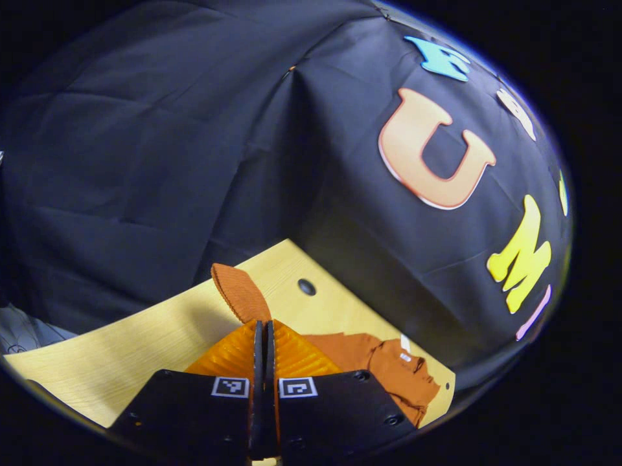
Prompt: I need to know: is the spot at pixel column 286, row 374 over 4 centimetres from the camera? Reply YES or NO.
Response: YES.

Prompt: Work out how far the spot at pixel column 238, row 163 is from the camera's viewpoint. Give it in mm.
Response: 486 millimetres.

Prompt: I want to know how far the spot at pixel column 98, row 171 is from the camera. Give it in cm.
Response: 26.3 centimetres.

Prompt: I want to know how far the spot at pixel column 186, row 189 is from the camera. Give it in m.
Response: 0.443 metres.

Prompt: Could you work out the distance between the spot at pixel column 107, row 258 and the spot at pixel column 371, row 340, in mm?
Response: 771 millimetres.

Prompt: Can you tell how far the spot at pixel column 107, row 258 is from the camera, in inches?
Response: 14.6 inches.

